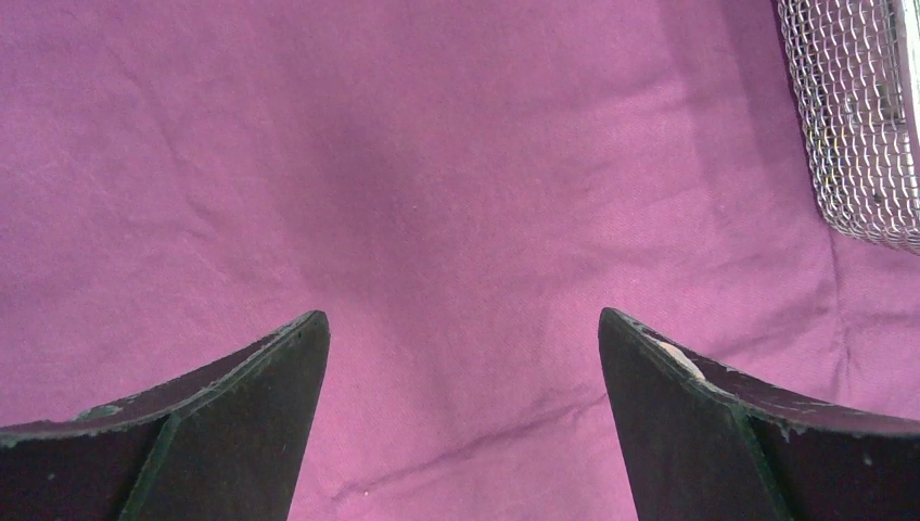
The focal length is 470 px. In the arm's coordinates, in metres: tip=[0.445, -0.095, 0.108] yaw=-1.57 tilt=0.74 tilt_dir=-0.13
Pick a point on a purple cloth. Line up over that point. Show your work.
Purple cloth: pixel (451, 170)
Where the gripper would land: (441, 272)
Offset right in the picture ≈ 0.005 m
Offset up in the picture ≈ 0.050 m
Picture right, in the arm's axes = (cos(yaw), sin(yaw)) = (cos(-1.57), sin(-1.57)) = (0.001, -1.000)
Picture up, in the arm's axes = (-sin(yaw), cos(yaw)) = (1.000, 0.001)
Move = offset right · picture right + offset up · picture up = 0.005 · (0.001, -1.000) + 0.050 · (1.000, 0.001) = (0.050, -0.005) m
Goal = tip + move = (0.445, -0.095) + (0.050, -0.005) = (0.495, -0.100) m
Distance to move = √(0.050² + (-0.005)²) = 0.050 m
Lined up to begin with (within 0.02 m)? 0.050 ≥ 0.02, so no
